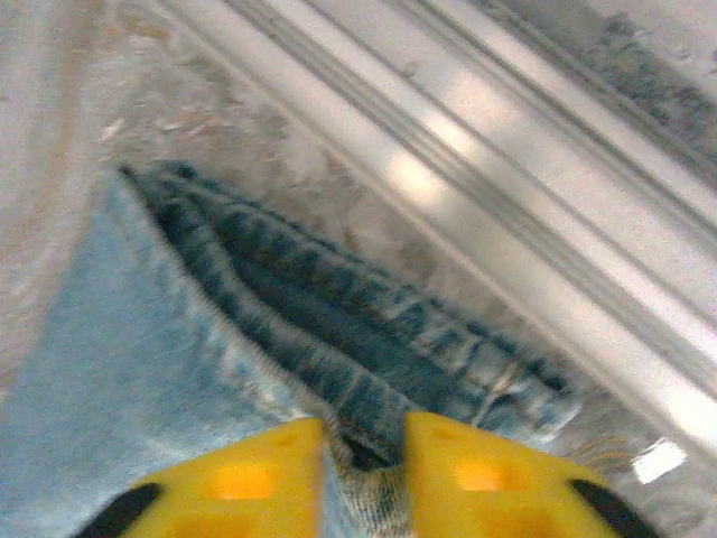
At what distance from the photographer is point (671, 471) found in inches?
5.57

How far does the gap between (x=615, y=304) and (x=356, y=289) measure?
8.4 cm

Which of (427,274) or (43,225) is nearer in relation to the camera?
(427,274)

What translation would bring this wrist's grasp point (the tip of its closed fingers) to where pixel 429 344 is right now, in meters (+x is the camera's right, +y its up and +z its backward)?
(0.023, 0.010, -0.056)

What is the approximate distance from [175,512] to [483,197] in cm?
12.1

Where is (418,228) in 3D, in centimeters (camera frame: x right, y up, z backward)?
(2.0, 1.4, -14.8)

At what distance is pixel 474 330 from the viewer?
0.481ft

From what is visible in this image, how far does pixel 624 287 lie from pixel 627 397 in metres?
0.036

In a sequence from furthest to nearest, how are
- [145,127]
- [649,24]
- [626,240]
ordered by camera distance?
[145,127], [626,240], [649,24]

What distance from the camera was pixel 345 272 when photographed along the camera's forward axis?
5.95 inches

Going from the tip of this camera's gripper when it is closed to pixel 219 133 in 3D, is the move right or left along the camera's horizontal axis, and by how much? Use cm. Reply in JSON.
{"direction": "left", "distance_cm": 5.3}

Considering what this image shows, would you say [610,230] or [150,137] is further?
[150,137]

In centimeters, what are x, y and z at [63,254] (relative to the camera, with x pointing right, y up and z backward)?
(-13.0, 0.6, -19.0)

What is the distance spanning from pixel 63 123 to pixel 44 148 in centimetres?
1.5

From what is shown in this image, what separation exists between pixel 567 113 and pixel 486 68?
0.030m

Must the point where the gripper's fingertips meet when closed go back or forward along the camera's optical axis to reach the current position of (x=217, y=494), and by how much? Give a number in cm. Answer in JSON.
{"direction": "back", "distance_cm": 2.5}

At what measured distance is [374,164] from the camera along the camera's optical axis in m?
0.149

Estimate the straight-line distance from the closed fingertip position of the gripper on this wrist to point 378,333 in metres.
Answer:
0.063

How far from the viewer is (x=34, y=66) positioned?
0.175 m

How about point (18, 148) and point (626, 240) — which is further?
point (18, 148)

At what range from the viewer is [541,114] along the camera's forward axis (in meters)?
0.142

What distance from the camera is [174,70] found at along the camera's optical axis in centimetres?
15.9

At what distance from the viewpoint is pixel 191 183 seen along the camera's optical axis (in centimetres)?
15.9

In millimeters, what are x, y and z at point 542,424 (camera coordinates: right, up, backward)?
(59, -50, -141)

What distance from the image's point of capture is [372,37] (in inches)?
5.73

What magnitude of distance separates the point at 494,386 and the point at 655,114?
0.099 m

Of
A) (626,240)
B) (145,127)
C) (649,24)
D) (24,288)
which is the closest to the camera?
(649,24)
